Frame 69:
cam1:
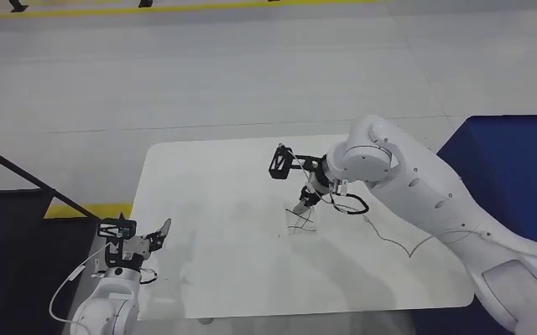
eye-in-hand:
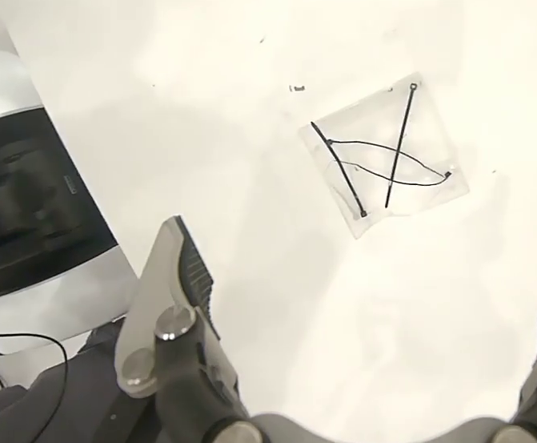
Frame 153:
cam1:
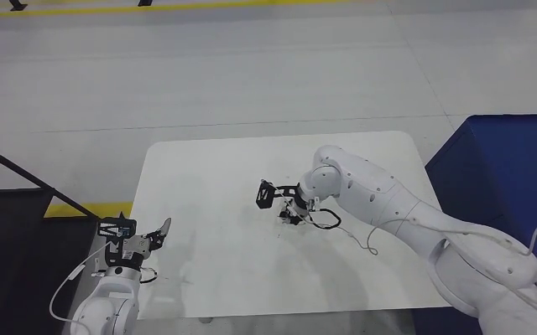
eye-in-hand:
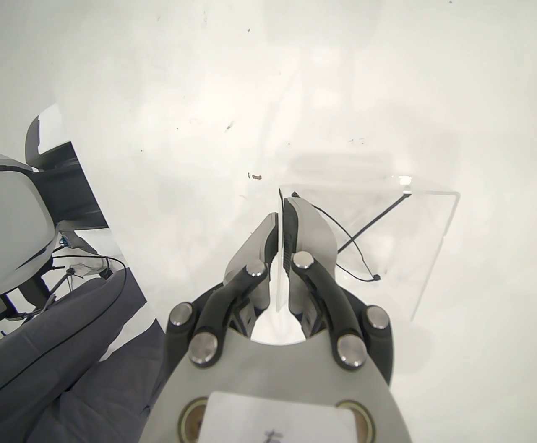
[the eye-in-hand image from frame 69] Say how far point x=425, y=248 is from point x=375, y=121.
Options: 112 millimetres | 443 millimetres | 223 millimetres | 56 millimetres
112 millimetres
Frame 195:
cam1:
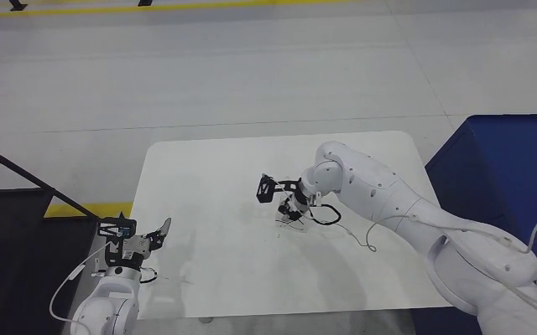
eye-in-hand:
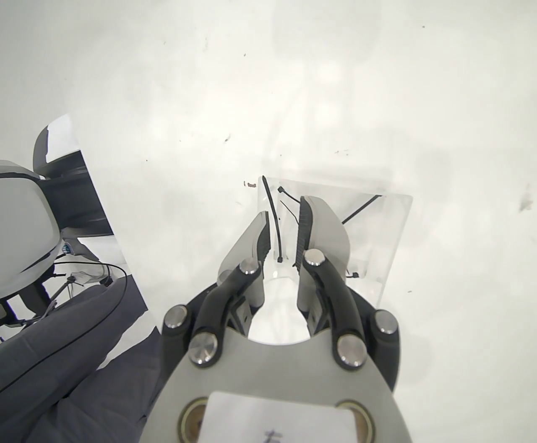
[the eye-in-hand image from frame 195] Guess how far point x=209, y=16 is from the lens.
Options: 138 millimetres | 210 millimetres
138 millimetres
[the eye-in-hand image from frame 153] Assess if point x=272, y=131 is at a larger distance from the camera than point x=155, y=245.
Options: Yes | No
No
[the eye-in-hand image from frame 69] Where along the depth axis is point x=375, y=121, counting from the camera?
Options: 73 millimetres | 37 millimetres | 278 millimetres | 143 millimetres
278 millimetres
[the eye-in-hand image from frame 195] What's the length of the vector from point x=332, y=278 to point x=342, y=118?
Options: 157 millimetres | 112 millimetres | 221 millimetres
112 millimetres
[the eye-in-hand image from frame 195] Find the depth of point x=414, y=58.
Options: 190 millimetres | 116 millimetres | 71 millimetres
116 millimetres
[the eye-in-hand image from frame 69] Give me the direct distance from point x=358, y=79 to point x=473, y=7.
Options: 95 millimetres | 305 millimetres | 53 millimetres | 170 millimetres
95 millimetres
